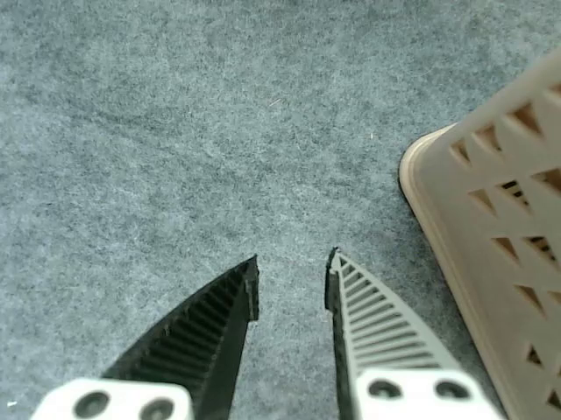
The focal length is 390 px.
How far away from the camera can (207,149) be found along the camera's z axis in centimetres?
16.7

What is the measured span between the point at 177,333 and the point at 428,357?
5.6cm

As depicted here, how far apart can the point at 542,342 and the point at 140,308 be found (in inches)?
5.54

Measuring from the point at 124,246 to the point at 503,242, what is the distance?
0.451 feet

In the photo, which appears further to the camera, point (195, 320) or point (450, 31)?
point (450, 31)

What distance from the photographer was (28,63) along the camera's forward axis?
17.0cm

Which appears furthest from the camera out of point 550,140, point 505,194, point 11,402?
point 11,402

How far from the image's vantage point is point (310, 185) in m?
0.17

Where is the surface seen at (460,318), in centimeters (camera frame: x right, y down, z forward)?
(7.4, 4.4, 16.2)

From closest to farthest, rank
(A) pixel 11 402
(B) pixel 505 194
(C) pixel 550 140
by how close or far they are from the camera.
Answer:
(C) pixel 550 140 → (B) pixel 505 194 → (A) pixel 11 402

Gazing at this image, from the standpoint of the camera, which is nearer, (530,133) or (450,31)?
(530,133)

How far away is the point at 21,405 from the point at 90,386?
0.11 metres

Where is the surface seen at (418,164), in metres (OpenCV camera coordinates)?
(0.055, -0.018, 0.156)

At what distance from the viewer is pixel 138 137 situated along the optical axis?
16.8 centimetres

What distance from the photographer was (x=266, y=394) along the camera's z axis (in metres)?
0.16

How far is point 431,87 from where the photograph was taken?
0.17 m

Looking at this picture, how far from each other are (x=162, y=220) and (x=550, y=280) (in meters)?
0.13

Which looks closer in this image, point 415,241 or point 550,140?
point 550,140

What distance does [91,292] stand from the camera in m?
0.16

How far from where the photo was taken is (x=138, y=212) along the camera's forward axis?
0.17 metres

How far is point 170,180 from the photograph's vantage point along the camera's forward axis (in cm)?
16.6

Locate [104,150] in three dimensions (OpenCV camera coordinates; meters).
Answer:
(-0.074, -0.025, 0.167)

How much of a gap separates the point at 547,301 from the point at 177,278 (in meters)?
0.13
